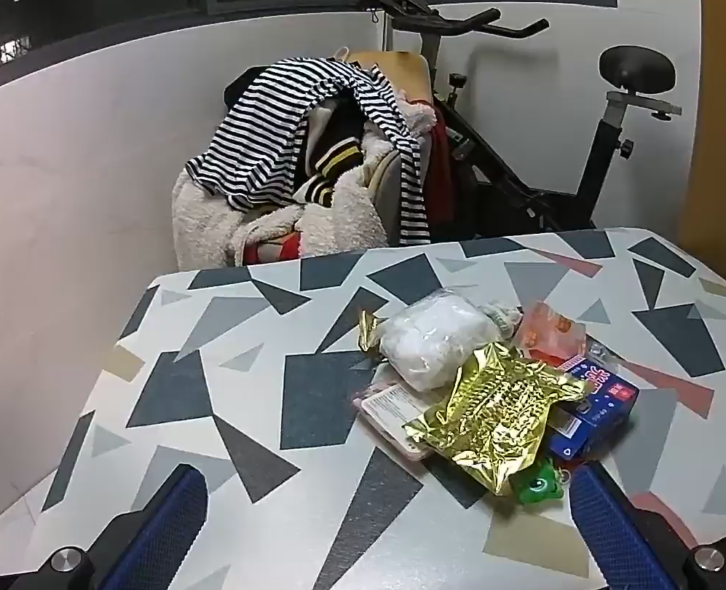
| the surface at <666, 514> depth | 27.9 cm |
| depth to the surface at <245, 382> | 49.8 cm |
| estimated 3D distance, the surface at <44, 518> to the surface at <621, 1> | 169.1 cm |
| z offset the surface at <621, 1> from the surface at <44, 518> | 62.7 cm |
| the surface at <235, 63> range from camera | 117.5 cm |
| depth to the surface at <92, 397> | 49.7 cm |
